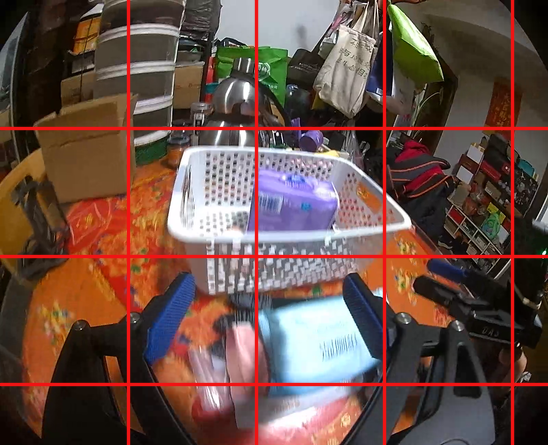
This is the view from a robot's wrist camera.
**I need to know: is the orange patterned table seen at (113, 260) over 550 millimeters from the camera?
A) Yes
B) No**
B

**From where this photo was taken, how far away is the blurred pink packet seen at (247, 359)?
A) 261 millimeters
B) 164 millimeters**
B

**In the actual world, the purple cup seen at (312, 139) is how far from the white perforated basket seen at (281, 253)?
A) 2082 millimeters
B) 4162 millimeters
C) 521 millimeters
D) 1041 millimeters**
C

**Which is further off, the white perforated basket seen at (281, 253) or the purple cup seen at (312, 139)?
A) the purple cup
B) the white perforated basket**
A

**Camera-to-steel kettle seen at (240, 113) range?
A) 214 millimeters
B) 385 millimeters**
B

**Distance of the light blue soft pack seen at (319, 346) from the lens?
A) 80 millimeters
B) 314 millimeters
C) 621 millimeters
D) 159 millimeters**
D

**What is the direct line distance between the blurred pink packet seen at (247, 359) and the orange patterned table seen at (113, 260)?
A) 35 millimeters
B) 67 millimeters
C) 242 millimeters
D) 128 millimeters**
C

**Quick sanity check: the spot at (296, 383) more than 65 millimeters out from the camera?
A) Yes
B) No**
A

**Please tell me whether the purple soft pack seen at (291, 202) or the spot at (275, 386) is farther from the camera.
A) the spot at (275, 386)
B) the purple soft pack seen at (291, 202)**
B

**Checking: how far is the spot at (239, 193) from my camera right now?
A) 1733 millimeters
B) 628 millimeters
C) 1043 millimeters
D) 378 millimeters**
D

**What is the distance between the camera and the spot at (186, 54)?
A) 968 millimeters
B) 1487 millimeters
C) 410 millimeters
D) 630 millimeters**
D

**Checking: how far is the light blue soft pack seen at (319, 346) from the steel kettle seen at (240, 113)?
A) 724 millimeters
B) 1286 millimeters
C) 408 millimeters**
C

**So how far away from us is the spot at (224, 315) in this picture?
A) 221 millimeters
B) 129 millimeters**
A

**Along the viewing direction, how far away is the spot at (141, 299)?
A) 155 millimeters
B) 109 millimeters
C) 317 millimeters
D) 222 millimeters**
D

